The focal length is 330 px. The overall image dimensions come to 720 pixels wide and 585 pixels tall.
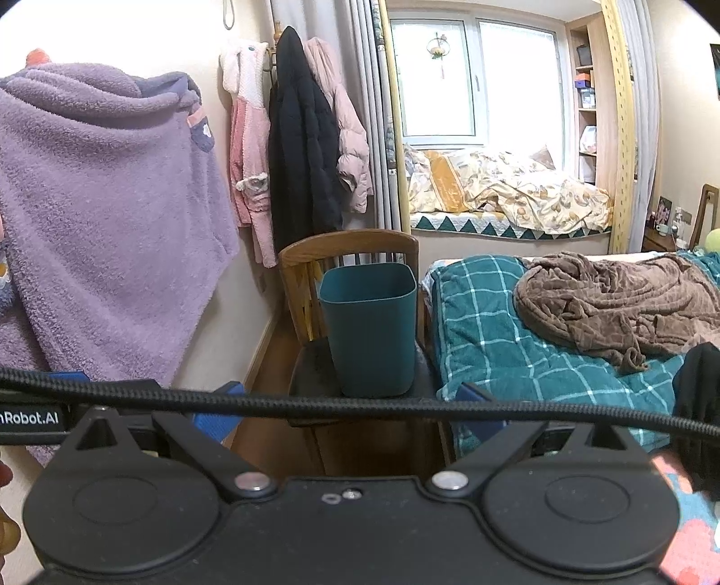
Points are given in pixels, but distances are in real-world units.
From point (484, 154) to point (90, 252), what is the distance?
2328 millimetres

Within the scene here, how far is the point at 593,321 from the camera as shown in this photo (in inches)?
29.69

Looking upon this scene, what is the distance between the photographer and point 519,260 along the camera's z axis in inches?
44.63

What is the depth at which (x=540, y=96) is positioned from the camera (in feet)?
6.949

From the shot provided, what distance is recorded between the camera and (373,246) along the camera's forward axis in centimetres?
104.9

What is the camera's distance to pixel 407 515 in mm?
48

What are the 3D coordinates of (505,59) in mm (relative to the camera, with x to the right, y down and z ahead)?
(1239, -2038, 1979)

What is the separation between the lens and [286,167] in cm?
131.2

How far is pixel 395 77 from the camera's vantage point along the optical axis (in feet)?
4.728

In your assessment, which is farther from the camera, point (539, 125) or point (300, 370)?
point (539, 125)

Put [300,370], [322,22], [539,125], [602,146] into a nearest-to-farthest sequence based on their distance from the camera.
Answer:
1. [300,370]
2. [322,22]
3. [602,146]
4. [539,125]

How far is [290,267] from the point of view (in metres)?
1.033

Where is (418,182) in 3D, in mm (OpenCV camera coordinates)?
(430, -842, 2121)

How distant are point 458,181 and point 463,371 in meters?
1.657

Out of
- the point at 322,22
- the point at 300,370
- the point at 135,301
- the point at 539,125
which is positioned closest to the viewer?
the point at 135,301

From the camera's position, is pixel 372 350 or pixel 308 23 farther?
pixel 308 23

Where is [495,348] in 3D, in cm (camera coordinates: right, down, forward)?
(35.9, 10.7, 79.4)

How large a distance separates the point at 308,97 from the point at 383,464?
153.1 cm

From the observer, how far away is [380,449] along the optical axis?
121.3 cm

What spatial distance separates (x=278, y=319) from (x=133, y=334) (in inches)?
60.77

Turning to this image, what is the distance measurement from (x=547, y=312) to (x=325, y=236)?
2.301ft

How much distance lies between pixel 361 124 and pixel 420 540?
1.813m

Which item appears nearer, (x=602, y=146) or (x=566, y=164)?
(x=602, y=146)
